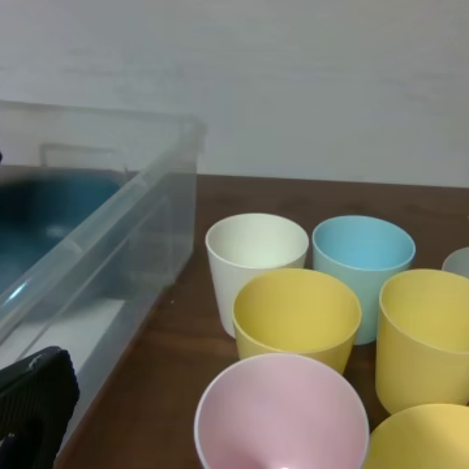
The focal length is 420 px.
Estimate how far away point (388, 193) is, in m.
0.580
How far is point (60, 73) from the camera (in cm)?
55.5
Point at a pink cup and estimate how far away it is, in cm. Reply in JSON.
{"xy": [282, 417], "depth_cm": 23.0}
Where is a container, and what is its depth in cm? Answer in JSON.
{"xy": [113, 138], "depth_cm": 41.2}
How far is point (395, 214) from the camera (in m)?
0.531
